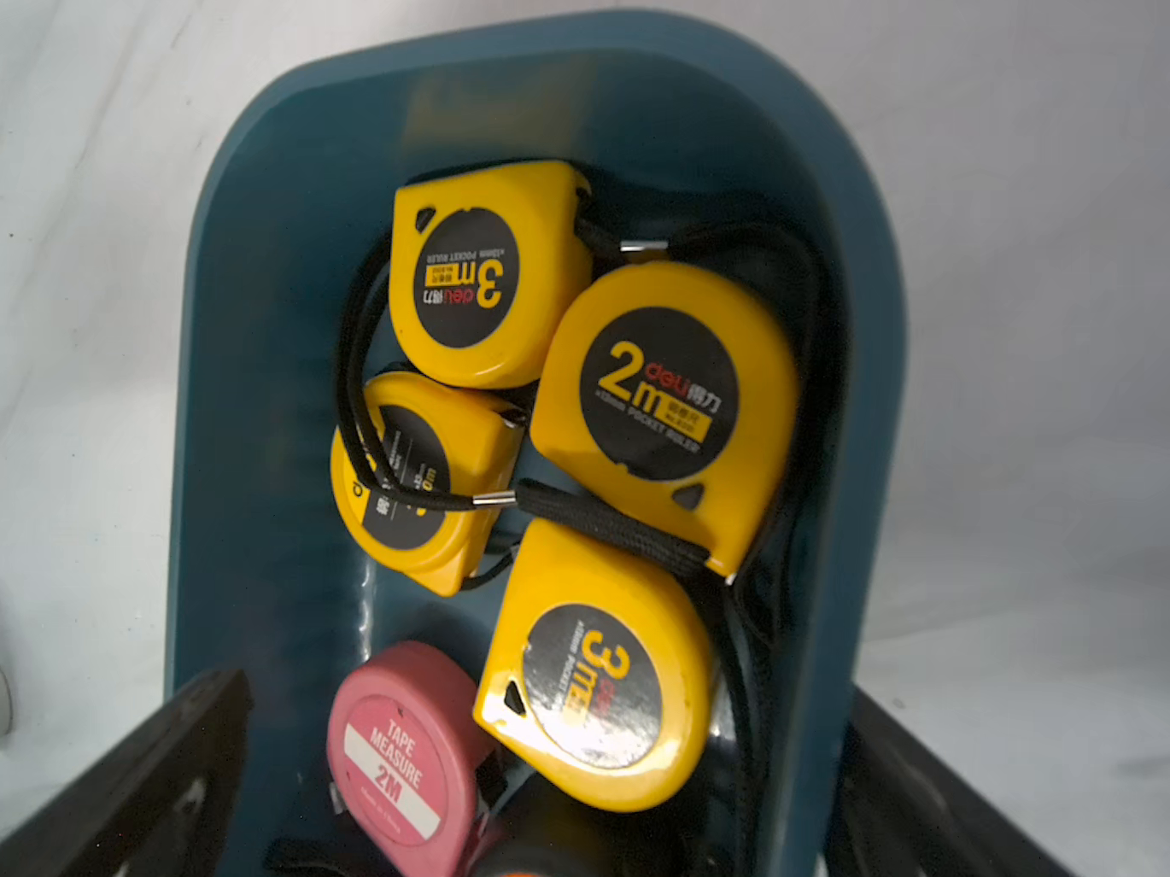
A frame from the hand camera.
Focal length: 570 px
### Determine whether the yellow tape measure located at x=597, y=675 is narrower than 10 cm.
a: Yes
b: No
a

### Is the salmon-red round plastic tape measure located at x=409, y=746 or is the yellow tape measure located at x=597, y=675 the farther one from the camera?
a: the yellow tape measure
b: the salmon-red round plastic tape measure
b

